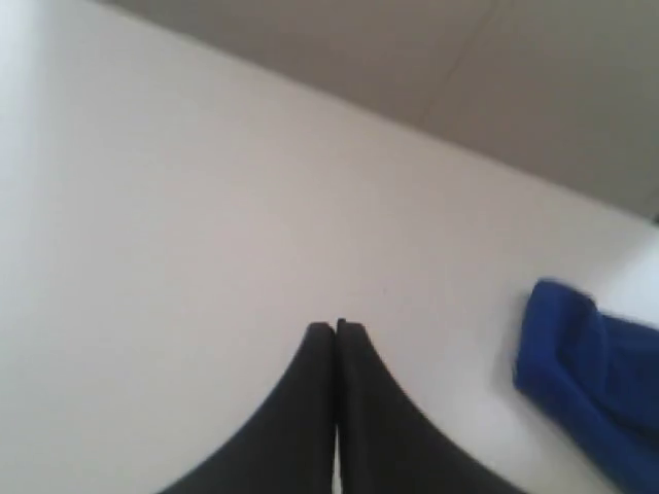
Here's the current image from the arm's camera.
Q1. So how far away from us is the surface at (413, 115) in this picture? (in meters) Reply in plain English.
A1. It's roughly 0.755 m from the lens.

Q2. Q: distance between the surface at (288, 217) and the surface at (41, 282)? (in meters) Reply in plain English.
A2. Somewhere around 0.220 m.

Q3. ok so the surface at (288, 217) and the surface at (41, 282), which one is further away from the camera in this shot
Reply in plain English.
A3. The surface at (288, 217) lies farther out.

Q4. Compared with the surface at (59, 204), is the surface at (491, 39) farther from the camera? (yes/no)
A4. Yes

